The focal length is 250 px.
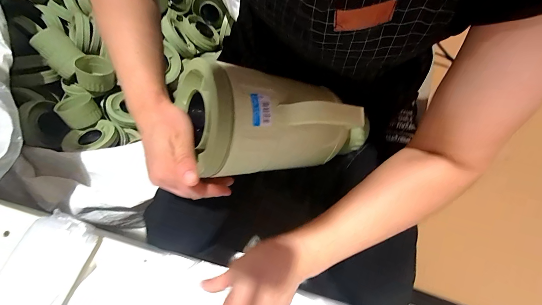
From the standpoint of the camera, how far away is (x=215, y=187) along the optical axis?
30.9 cm

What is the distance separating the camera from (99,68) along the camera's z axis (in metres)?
0.760

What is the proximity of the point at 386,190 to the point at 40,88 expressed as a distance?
958mm

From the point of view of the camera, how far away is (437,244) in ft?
1.695

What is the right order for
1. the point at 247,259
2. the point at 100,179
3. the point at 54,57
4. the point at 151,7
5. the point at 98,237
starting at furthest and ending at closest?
the point at 54,57 > the point at 100,179 > the point at 98,237 > the point at 151,7 > the point at 247,259

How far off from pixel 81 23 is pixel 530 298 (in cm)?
120.8

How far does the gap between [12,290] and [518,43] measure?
2.024 feet

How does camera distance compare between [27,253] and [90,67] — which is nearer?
[27,253]

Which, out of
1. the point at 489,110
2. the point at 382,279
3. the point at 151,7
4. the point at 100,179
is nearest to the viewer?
the point at 489,110

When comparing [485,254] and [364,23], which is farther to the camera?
[485,254]

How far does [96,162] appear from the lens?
2.147ft

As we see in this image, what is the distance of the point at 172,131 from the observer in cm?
27.3

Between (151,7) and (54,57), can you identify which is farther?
(54,57)

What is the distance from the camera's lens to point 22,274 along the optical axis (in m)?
0.342

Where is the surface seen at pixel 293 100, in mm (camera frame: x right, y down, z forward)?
(28, -63, 302)

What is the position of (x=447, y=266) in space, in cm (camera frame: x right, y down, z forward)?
(34.8, 22.4, 49.0)

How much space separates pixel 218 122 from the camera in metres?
0.236

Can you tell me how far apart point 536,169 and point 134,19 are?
2.186 ft

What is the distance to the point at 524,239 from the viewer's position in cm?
40.3

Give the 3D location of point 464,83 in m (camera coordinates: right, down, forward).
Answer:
(0.173, -0.062, 0.222)

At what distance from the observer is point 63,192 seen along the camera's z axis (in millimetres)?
604

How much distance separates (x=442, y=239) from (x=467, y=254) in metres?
0.050

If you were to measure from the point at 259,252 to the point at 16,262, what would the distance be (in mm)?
348
